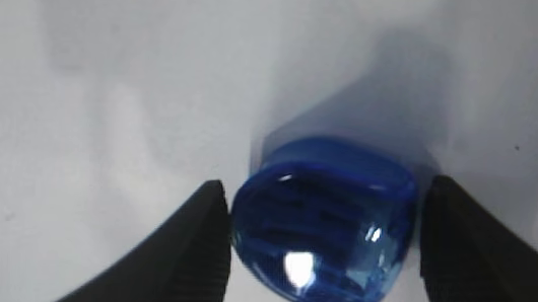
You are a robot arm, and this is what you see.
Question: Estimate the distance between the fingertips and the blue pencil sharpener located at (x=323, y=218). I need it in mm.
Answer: 13 mm

